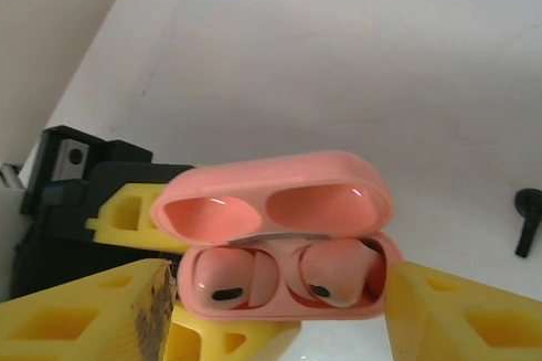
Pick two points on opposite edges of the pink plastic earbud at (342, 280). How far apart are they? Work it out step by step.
Real span ≈ 1.5 cm
Edge pixels: (342, 239), (342, 307)
Apparent span = 307 - 239 = 68 px
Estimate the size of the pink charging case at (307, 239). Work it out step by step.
Real span ≈ 5.1 cm
Edge pixels: (184, 255), (379, 230)
Apparent span = √((379 - 184)² + (255 - 230)²) = 197 px
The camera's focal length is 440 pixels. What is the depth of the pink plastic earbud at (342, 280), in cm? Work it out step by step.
Depth = focal length × real span / apparent span = 440 × 1.5 / 68 = 9.7 cm
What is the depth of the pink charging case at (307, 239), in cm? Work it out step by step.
Depth = focal length × real span / apparent span = 440 × 5.1 / 197 = 11.4 cm
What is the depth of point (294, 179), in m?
0.09
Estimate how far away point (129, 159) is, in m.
0.18
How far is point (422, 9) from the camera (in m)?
0.29
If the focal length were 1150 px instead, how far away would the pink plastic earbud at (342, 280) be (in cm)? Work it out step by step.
Depth = focal length × real span / apparent span = 1150 × 1.5 / 68 = 25.4 cm
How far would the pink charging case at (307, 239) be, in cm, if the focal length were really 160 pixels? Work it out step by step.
Depth = focal length × real span / apparent span = 160 × 5.1 / 197 = 4.1 cm
